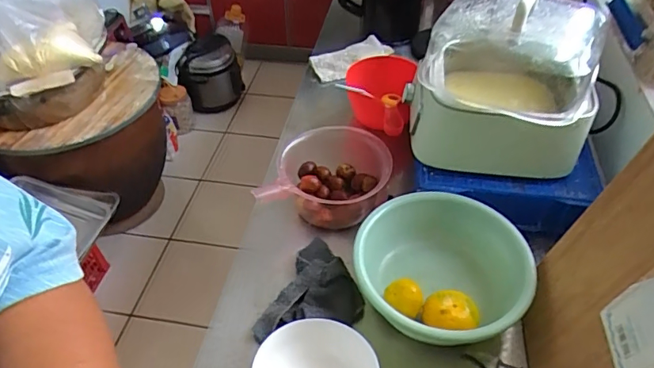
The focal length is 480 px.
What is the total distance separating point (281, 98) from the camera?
93.38 inches

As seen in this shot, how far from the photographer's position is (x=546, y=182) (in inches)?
27.52

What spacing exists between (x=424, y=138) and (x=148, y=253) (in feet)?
4.885

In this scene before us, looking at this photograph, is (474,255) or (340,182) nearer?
(474,255)

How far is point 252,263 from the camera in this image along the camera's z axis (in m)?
0.737

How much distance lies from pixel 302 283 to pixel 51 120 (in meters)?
1.212

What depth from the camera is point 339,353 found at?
0.552 meters

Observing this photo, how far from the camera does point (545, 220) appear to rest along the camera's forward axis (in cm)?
70.2

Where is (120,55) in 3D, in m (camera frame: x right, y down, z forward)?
(-0.801, -0.500, 1.855)

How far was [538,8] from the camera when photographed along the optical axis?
626 millimetres

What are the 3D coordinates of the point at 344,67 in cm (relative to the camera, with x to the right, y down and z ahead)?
(3.8, -26.3, 107.3)

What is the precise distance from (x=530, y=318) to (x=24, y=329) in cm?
55.6

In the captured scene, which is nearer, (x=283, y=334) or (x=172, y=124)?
(x=283, y=334)

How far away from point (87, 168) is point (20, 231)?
4.724 ft

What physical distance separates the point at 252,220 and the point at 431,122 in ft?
1.068

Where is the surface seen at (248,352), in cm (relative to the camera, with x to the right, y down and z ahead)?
(-10.4, 22.1, 62.8)

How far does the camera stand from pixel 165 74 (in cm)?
243.4

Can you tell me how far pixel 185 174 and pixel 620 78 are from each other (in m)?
1.779

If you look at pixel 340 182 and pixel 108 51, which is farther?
pixel 108 51

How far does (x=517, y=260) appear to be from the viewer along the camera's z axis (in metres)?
0.624

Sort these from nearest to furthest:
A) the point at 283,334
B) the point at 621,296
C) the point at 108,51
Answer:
1. the point at 621,296
2. the point at 283,334
3. the point at 108,51

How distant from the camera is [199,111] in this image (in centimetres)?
235.4

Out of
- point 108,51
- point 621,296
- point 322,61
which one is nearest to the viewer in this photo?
point 621,296
